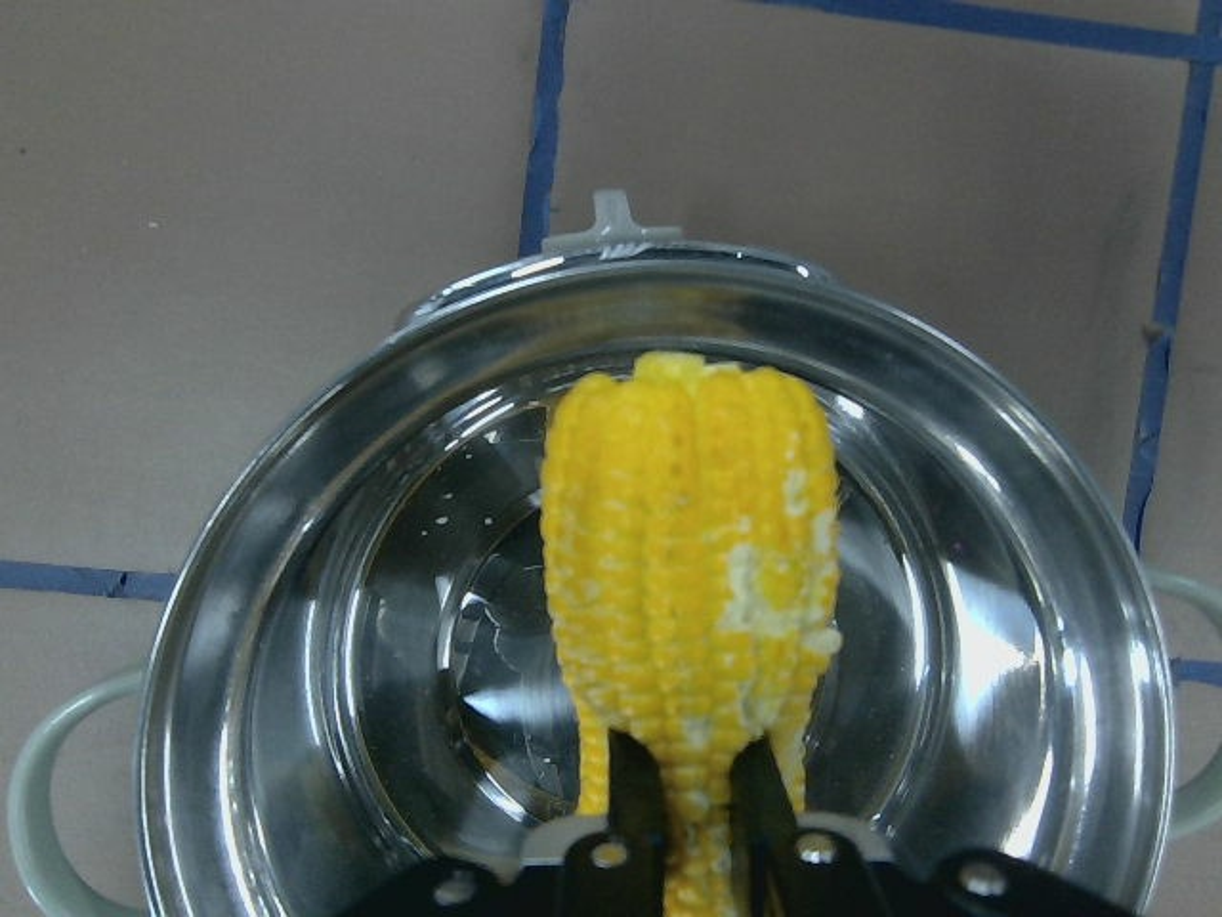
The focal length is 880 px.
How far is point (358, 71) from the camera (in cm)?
31.1
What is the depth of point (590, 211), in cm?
32.1
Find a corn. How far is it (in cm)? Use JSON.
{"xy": [690, 472], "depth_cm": 14.6}
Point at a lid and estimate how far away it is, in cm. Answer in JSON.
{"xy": [358, 711], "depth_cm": 27.0}
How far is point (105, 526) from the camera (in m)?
0.321
